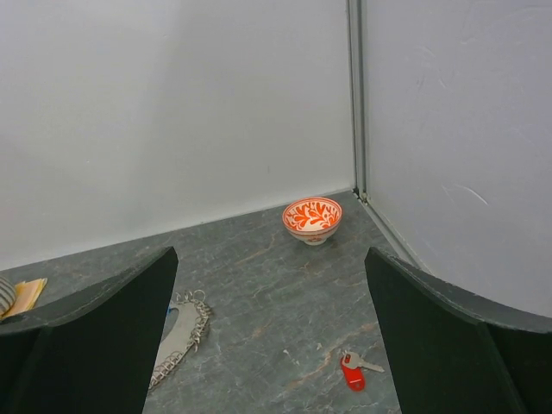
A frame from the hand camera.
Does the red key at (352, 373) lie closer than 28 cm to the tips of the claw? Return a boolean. false
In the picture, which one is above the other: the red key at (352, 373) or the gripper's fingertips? the gripper's fingertips
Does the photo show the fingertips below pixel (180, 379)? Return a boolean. false
